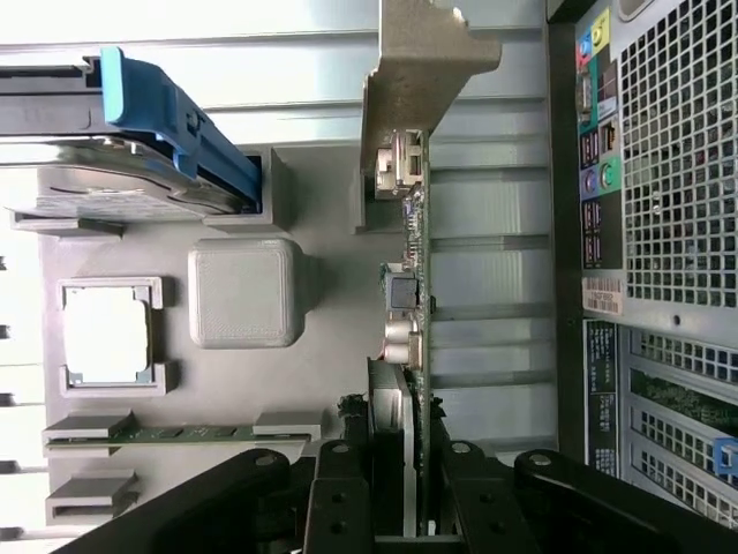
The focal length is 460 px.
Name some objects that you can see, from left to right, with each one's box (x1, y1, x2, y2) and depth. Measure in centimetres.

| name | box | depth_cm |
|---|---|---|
| hard drive with blue handle | [0, 47, 261, 222] | 10.7 |
| gray plastic square block | [188, 238, 310, 350] | 11.6 |

